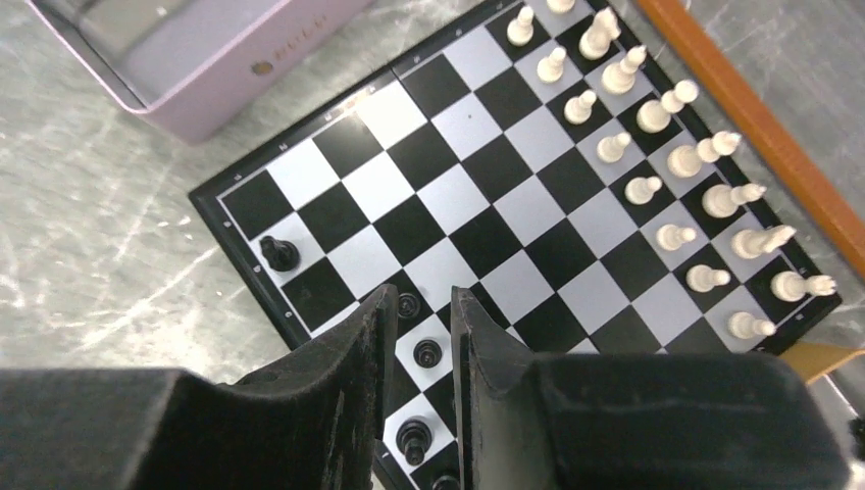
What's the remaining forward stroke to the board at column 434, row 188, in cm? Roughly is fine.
11

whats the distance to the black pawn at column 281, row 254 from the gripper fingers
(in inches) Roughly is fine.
5

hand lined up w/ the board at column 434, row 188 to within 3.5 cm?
no

